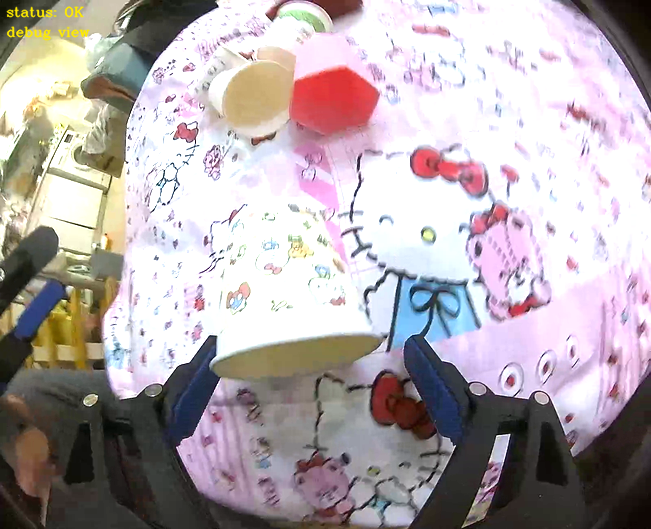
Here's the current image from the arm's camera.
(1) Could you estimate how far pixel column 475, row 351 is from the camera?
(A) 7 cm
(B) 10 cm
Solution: B
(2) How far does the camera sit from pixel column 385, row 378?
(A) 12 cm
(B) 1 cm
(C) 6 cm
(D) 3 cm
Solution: A
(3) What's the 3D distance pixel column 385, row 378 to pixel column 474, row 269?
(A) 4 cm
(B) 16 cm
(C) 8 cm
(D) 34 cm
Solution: C
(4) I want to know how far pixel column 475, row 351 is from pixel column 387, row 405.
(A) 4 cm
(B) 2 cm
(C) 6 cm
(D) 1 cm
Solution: C
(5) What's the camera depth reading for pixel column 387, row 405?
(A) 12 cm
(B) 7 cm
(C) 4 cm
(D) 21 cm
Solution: A
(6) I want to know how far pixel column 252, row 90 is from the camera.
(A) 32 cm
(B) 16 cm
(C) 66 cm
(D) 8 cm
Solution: B
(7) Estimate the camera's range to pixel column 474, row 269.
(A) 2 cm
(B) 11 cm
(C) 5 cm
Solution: B
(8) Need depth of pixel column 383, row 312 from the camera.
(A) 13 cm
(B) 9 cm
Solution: A
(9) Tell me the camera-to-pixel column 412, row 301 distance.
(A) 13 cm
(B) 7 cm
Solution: A
